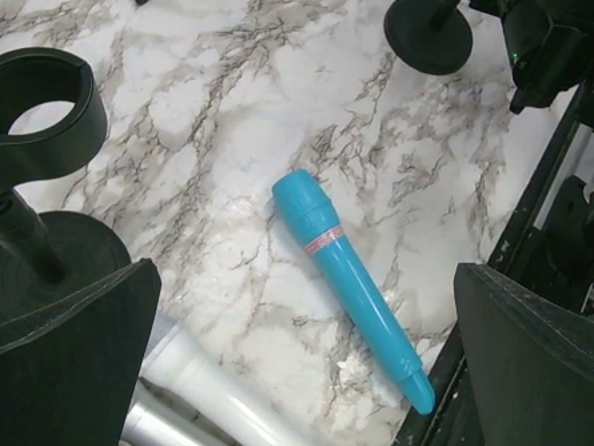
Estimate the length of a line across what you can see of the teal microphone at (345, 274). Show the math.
True span ≈ 23.6 cm
Edge pixels: (286, 175), (429, 413)
Span in pixels = √((429 − 286)² + (413 − 175)²) = 278 px
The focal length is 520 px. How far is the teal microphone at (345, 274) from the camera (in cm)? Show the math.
Distance = focal length × true span / span in pixels = 520 × 23.6 / 278 = 44.1 cm
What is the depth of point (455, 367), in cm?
48.2
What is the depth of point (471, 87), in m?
0.612
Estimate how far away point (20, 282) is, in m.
0.386
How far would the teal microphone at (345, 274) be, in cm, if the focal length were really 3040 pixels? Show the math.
Distance = focal length × true span / span in pixels = 3040 × 23.6 / 278 = 258.1 cm
